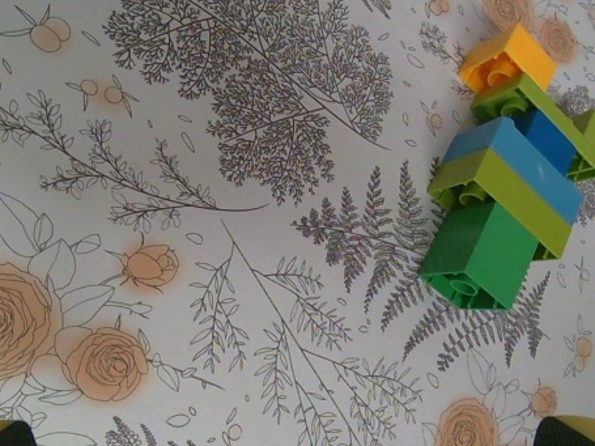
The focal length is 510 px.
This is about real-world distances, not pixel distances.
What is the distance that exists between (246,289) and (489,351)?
137mm

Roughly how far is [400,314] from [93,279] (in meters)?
0.138

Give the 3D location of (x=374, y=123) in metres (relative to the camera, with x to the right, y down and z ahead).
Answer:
(0.037, -0.047, 0.250)

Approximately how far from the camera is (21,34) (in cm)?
18.5

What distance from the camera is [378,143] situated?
0.818 ft

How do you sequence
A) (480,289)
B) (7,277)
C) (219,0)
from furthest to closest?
(480,289) → (219,0) → (7,277)

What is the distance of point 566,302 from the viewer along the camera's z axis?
11.51 inches

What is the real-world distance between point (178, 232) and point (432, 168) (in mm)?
134

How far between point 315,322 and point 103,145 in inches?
4.43

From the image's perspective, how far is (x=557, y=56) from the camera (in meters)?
0.318

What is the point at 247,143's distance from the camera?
21.8cm

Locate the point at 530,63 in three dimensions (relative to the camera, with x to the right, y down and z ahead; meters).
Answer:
(0.113, -0.077, 0.258)

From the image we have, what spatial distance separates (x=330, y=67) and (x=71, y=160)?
0.124 m

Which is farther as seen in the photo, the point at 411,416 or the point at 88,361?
the point at 411,416

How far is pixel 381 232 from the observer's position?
242 mm

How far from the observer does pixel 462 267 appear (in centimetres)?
22.4

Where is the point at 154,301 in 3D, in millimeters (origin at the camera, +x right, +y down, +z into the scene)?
(-55, 30, 191)

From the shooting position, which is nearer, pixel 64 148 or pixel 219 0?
pixel 64 148

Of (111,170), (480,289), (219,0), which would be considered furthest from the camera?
(480,289)

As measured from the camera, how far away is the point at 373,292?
0.236 metres

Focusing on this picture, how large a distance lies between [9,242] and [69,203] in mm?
25

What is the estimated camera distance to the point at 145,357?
18.6 centimetres
